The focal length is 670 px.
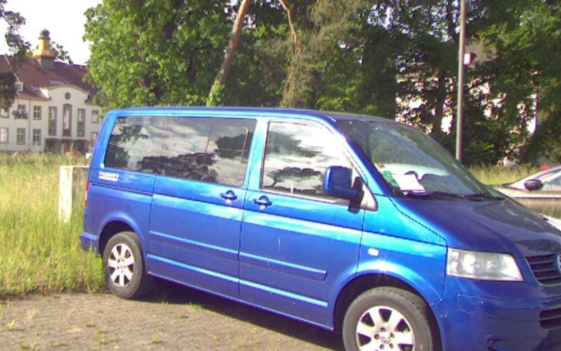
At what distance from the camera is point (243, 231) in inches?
225

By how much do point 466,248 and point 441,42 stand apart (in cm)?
3620

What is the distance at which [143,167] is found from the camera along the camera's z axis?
264 inches

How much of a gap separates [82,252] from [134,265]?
1.04 meters

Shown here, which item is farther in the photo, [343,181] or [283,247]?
[283,247]

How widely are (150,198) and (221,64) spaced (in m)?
29.5

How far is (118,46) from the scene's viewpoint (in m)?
40.3

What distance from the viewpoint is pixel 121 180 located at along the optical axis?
6855 millimetres

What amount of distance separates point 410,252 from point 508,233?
623mm

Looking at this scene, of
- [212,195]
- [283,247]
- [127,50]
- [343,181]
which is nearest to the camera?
[343,181]

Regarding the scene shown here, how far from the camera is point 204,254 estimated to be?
19.6 ft

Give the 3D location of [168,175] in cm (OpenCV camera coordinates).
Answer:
(-106, 1, 634)

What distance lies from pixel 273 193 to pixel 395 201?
105cm

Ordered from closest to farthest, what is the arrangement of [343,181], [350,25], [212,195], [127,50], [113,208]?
1. [343,181]
2. [212,195]
3. [113,208]
4. [350,25]
5. [127,50]

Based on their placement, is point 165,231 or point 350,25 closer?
point 165,231

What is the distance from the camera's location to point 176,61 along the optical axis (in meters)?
35.6

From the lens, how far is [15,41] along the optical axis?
152 feet

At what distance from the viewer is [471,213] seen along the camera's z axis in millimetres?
4906

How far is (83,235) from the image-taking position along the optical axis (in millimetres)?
7313

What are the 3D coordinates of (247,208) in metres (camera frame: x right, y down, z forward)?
(-0.29, 0.27, 5.74)

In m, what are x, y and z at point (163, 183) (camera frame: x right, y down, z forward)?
(-1.11, 0.08, 6.37)

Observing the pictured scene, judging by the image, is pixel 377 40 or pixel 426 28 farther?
pixel 377 40

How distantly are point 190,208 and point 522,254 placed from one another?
8.98 feet
